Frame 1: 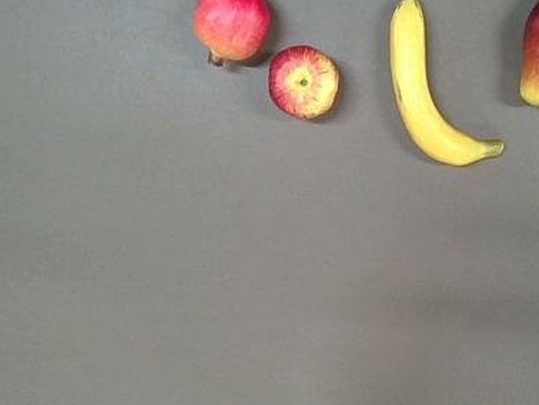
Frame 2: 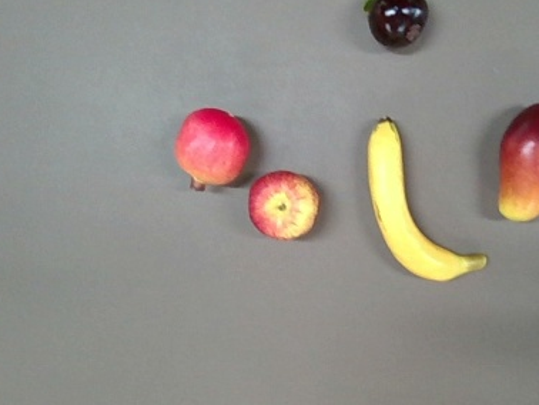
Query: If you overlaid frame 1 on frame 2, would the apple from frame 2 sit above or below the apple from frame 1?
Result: below
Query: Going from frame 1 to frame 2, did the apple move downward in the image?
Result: yes
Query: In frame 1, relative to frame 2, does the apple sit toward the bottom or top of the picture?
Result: top
